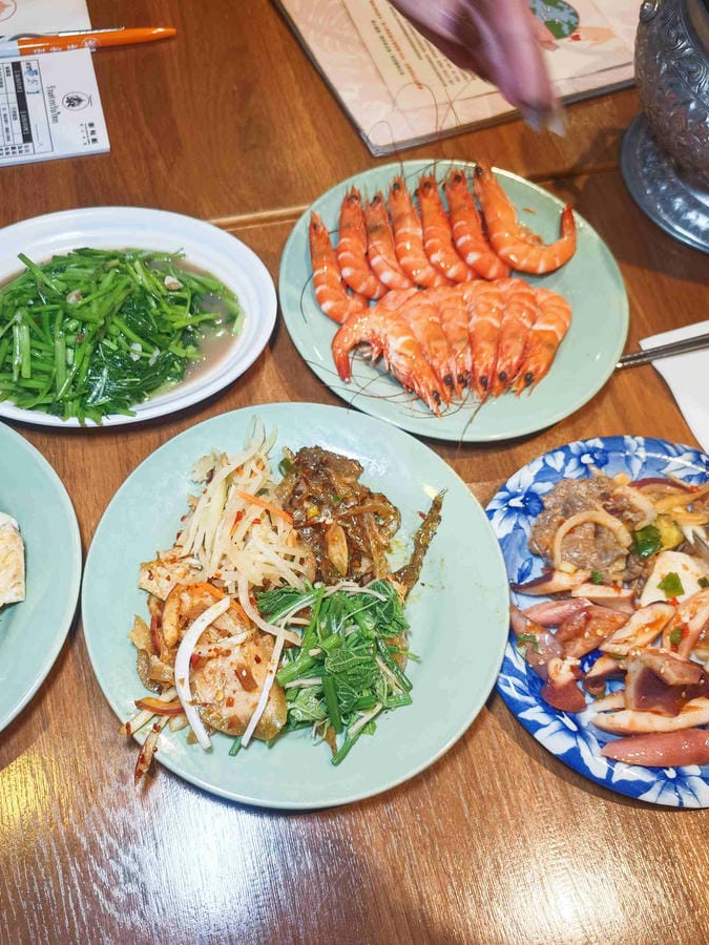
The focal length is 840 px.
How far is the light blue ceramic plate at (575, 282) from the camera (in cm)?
49.8
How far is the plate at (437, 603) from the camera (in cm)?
41.0
